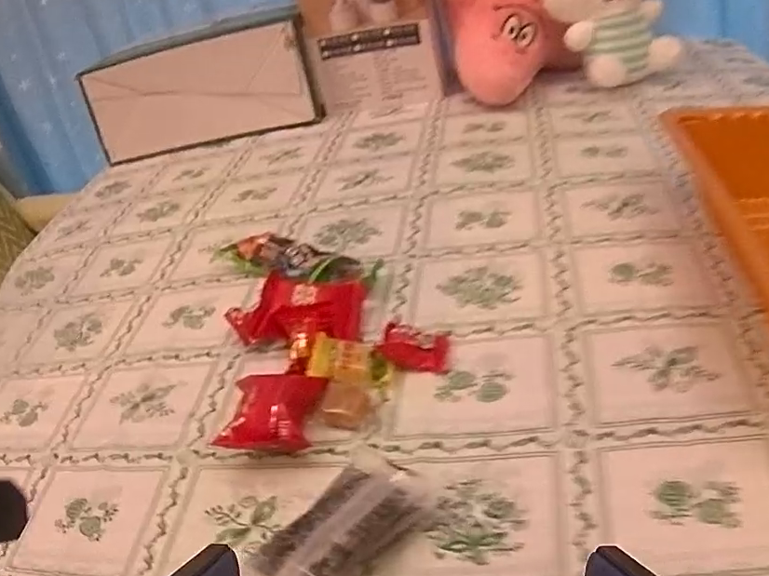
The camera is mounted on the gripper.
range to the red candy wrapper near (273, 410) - 0.335 meters
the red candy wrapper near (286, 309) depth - 0.401 meters
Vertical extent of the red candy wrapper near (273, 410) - 0.028 meters
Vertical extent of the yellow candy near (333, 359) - 0.017 meters
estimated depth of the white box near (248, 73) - 0.677 meters
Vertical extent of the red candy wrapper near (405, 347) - 0.019 meters
